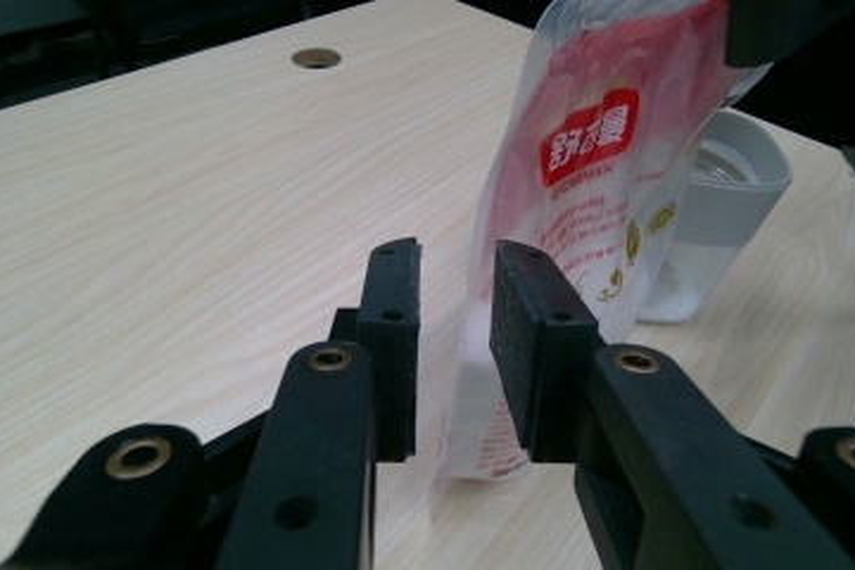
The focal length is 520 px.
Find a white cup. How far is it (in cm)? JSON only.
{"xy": [732, 195], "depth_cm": 23.5}
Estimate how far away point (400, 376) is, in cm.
8.3
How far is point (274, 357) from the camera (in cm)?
27.5
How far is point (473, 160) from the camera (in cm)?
41.7
